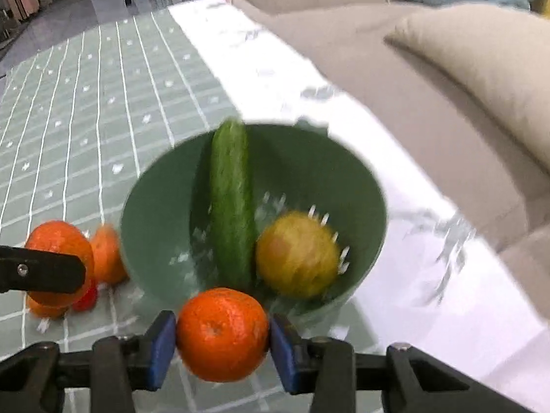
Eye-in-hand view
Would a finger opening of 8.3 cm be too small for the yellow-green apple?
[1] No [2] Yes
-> [1] No
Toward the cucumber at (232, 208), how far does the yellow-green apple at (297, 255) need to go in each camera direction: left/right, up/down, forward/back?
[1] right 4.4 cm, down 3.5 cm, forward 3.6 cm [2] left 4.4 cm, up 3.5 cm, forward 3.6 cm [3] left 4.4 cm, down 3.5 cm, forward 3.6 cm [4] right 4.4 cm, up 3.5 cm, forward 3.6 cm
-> [2] left 4.4 cm, up 3.5 cm, forward 3.6 cm
